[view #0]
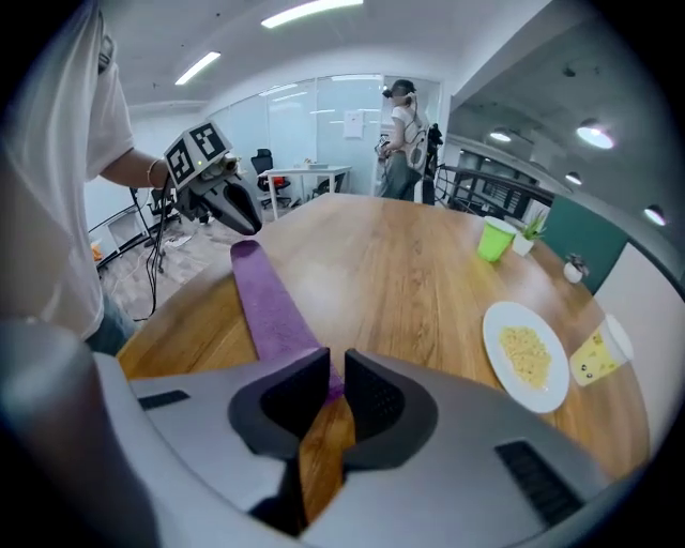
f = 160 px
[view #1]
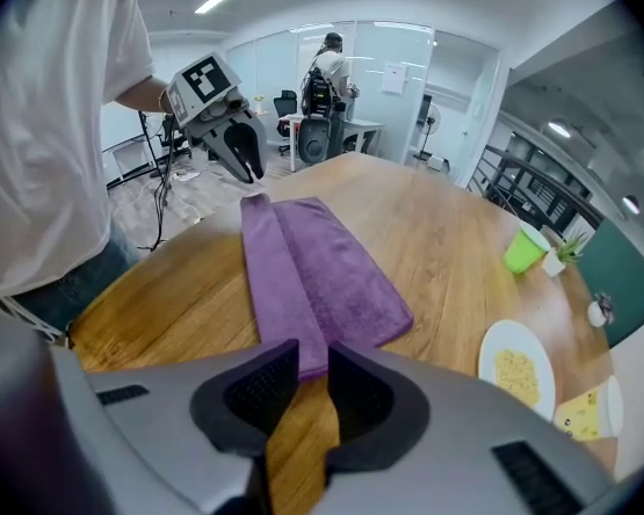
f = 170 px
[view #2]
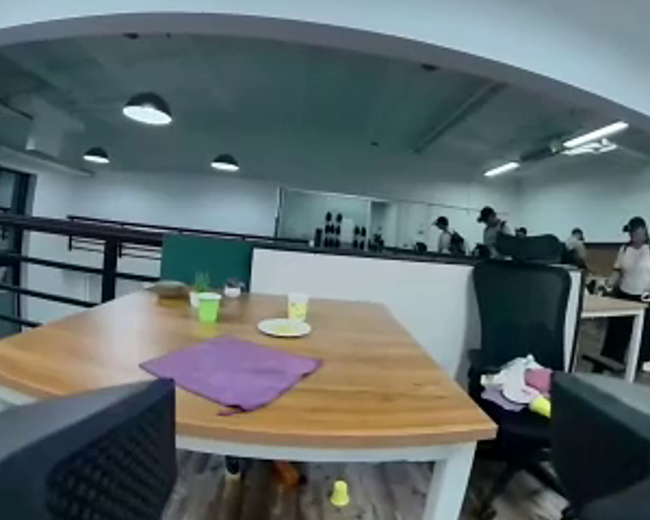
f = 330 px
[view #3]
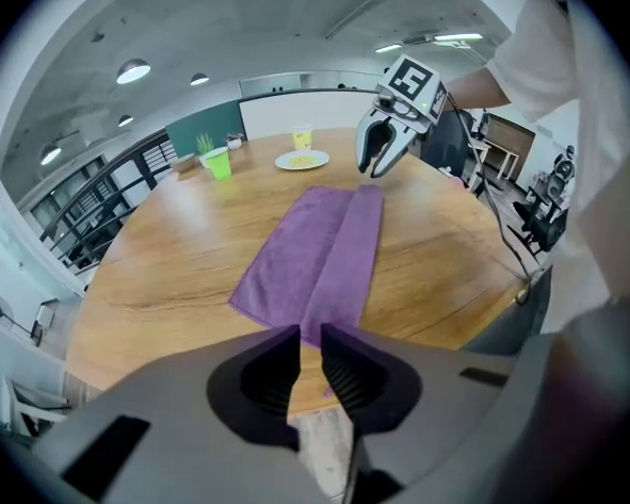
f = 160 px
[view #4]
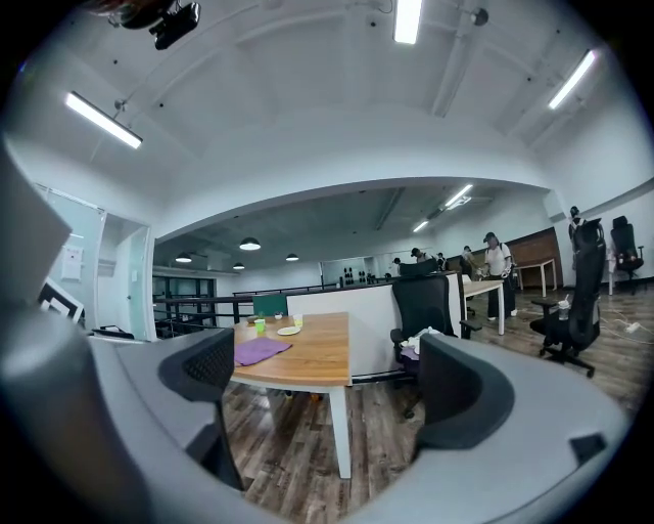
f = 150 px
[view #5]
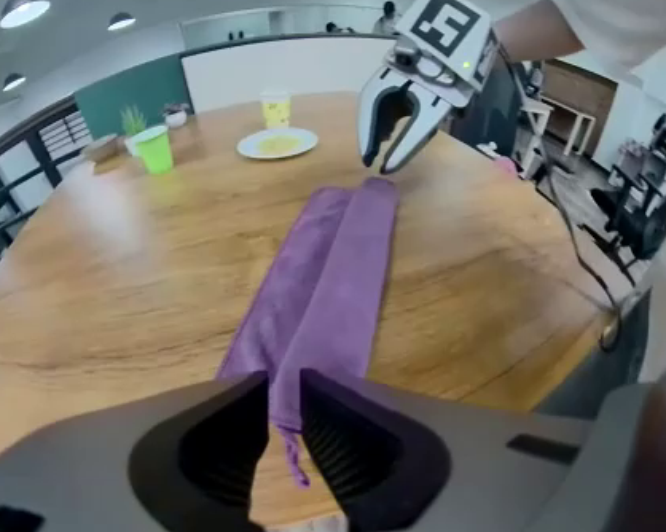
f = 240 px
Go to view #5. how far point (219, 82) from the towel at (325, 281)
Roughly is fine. 84 cm
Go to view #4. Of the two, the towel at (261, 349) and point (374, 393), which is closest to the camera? the towel at (261, 349)
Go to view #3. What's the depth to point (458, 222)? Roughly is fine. 24 cm
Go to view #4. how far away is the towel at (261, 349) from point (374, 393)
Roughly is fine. 115 cm
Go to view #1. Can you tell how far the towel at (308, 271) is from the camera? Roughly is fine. 20 cm
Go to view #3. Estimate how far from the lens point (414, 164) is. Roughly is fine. 41 cm
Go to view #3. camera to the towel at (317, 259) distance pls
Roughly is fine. 20 cm
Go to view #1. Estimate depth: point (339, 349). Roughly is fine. 9 cm
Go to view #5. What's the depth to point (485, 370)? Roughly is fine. 17 cm
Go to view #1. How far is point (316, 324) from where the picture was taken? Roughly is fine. 16 cm
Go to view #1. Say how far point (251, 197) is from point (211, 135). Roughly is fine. 12 cm
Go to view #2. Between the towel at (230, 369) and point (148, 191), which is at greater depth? point (148, 191)
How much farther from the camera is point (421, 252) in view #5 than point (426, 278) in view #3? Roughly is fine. 7 cm
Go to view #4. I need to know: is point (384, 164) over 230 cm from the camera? no
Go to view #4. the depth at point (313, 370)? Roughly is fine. 48 cm
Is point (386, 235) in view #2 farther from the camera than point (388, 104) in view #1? yes
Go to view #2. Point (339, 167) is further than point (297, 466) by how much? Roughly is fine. 366 cm
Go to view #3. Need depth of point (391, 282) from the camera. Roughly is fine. 18 cm
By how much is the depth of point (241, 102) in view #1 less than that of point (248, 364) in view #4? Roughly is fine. 33 cm
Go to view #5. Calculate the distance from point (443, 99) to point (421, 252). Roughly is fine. 16 cm
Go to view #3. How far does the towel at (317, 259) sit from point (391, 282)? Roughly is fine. 10 cm
